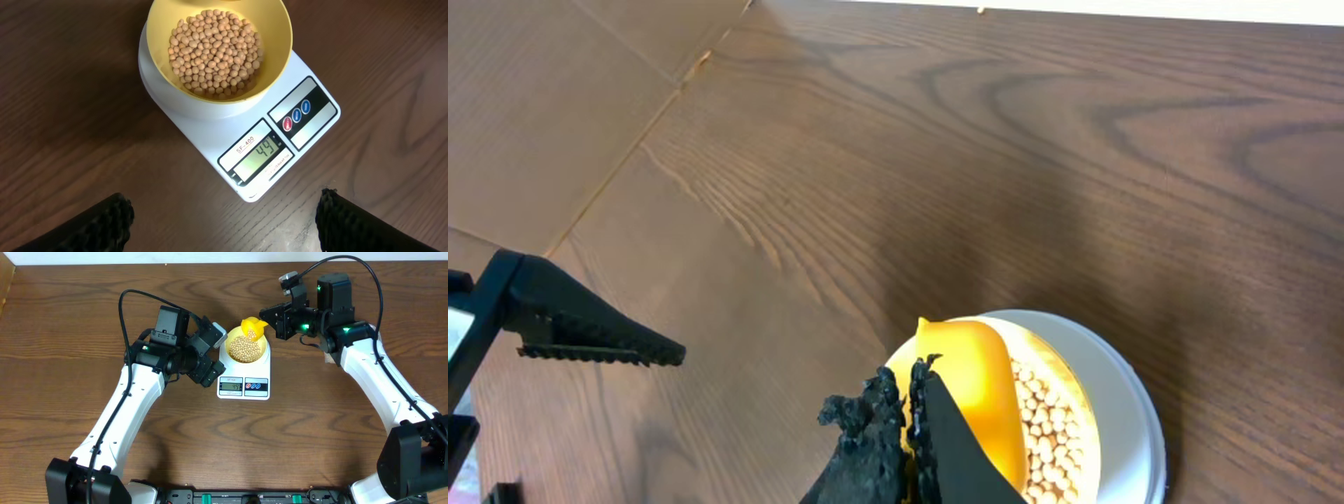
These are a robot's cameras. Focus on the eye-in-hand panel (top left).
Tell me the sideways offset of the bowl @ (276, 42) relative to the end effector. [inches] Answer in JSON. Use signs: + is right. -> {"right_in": 1.8}
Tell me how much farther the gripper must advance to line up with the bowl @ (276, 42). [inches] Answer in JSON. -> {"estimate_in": 5.8}
